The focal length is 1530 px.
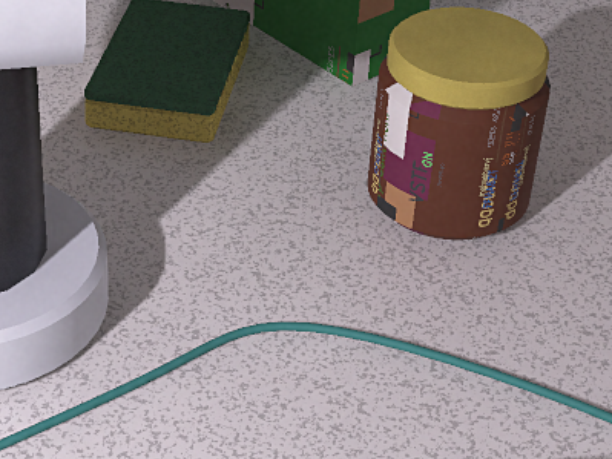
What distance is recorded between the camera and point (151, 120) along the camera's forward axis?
852mm

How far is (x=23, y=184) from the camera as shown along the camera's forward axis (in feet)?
2.190

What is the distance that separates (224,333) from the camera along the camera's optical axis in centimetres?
72.1

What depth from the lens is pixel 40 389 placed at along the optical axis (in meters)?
0.688

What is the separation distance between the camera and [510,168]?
773 millimetres

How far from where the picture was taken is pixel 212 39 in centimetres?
90.2

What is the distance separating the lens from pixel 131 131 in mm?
859

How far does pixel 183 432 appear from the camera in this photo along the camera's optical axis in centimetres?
67.2

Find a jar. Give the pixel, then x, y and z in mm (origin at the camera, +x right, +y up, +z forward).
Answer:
[459,122], at (74, 52, 749)
